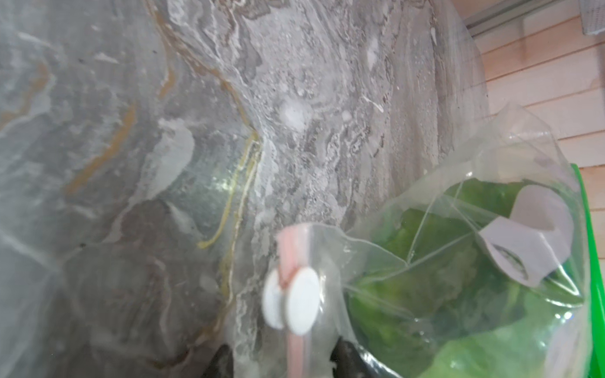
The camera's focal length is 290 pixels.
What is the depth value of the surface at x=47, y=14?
around 7.4 cm
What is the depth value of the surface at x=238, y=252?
around 10.8 cm
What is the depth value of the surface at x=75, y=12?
around 7.9 cm
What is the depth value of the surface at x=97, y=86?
around 8.1 cm
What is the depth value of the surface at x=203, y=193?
around 10.1 cm
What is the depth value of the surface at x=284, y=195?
around 13.1 cm
